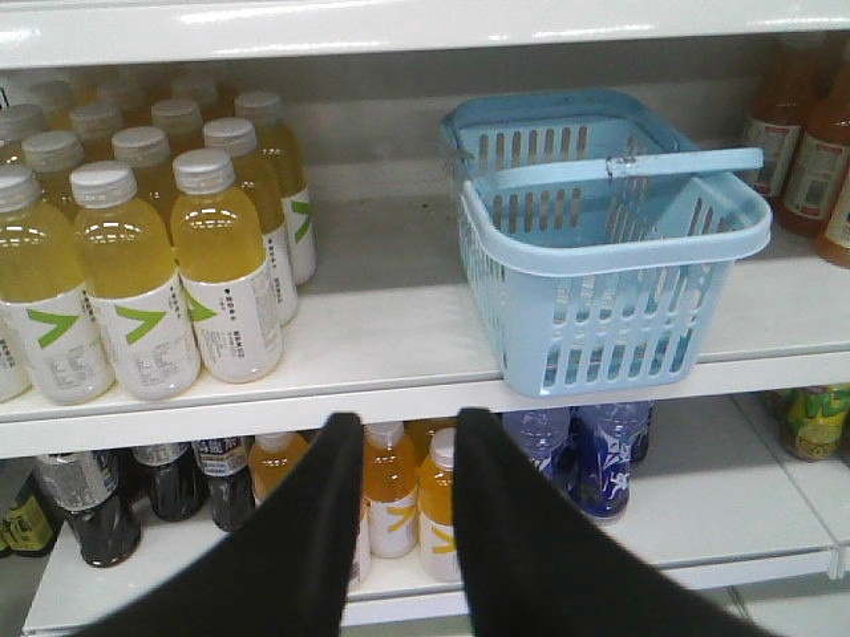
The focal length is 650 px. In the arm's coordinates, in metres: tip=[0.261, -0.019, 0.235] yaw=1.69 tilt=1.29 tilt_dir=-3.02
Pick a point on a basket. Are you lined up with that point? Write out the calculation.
Basket: pixel (604, 312)
Spot straight below the gripper: below the image
Offset right in the image ≈ 0.143 m
Offset up in the image ≈ 0.283 m
Image right, in the arm's axes = (cos(yaw), sin(yaw)) = (cos(1.69), sin(1.69)) = (-0.119, 0.993)
Image up, in the arm's axes = (-sin(yaw), cos(yaw)) = (-0.993, -0.119)
Move = offset right * image right + offset up * image up = 0.143 * (-0.119, 0.993) + 0.283 * (-0.993, -0.119) = (-0.298, 0.108) m
Target = tip + move = (0.261, -0.019) + (-0.298, 0.108) = (-0.037, 0.089) m
Length of the move = sqrt((-0.298)^2 + 0.108^2) = 0.317 m
Lined up (within 0.02 m)? 0.317 >= 0.02, so no
